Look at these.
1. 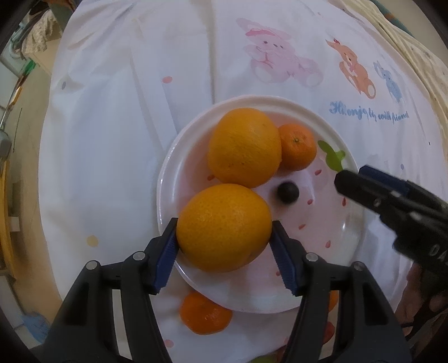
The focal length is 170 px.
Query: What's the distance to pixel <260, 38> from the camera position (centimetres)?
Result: ~18.3 centimetres
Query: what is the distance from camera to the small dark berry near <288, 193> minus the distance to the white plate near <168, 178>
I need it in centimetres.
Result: ~2.0 centimetres
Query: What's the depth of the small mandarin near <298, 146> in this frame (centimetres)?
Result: ~13.6 centimetres
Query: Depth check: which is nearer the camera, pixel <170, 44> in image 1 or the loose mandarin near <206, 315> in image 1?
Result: the loose mandarin near <206, 315> in image 1
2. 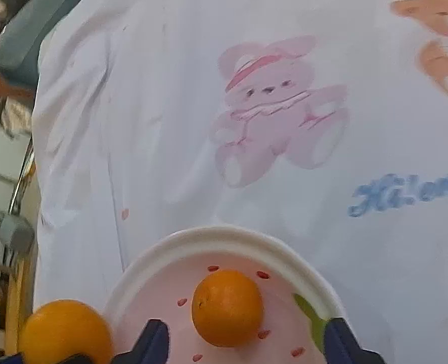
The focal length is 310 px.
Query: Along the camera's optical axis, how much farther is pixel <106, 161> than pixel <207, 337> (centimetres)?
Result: ~14.8 centimetres
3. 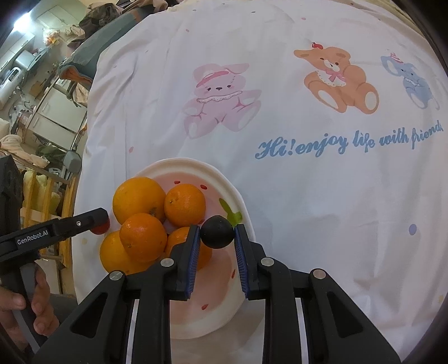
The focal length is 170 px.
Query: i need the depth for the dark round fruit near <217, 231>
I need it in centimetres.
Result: ~11.5 centimetres
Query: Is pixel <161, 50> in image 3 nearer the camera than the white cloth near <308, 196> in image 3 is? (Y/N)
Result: N
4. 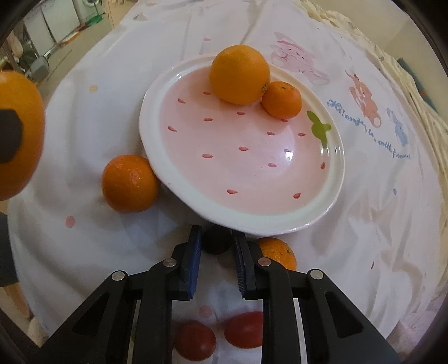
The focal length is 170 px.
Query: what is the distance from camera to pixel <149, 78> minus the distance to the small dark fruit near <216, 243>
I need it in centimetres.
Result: ~2.7 centimetres
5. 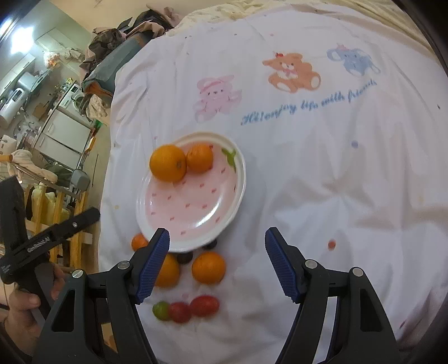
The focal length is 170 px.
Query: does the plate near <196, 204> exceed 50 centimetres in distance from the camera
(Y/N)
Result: N
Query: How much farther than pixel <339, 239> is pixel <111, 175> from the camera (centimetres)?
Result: ~20.5 centimetres
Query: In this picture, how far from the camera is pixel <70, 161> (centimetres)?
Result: ~173.7 centimetres
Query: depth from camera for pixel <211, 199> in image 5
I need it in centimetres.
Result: ~25.2 centimetres
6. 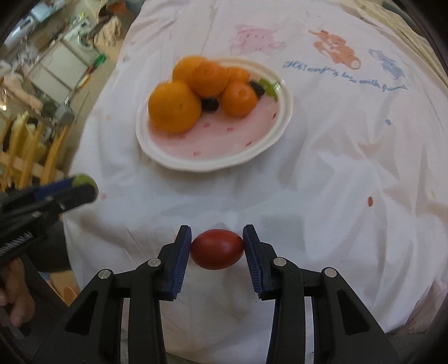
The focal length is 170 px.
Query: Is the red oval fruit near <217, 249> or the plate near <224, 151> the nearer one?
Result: the red oval fruit
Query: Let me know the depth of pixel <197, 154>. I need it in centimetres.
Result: ~18.9 centimetres
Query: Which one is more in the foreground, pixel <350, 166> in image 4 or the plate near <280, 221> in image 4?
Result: the plate near <280, 221> in image 4
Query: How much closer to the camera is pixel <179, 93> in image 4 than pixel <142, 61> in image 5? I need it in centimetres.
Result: 33.0 centimetres
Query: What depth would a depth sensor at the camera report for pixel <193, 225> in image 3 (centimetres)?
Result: ~11.5 centimetres
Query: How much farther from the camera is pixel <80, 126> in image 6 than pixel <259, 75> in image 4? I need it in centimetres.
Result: 97.4 centimetres
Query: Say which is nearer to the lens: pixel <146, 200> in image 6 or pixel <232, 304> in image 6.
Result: pixel <232, 304> in image 6
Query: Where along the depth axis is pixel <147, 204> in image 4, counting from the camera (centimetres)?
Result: ~10.5 centimetres
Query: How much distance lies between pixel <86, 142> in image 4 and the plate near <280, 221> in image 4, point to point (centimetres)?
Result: ~16.9 centimetres
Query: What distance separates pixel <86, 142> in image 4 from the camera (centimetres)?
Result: ~11.4 centimetres
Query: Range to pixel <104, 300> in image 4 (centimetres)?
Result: ~4.7 centimetres
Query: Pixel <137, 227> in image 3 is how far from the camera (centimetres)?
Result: ~12.6 centimetres
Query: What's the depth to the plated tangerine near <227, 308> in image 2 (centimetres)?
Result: ~15.4 centimetres
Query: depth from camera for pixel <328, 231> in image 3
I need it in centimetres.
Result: ~11.5 centimetres
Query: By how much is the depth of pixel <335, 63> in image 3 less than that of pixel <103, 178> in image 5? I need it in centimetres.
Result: 124.0 centimetres
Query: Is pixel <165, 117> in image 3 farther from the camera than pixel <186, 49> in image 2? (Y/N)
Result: N
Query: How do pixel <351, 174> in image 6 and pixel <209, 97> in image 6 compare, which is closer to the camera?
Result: pixel <351, 174> in image 6
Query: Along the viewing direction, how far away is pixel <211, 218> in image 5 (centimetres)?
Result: ~23.5 centimetres
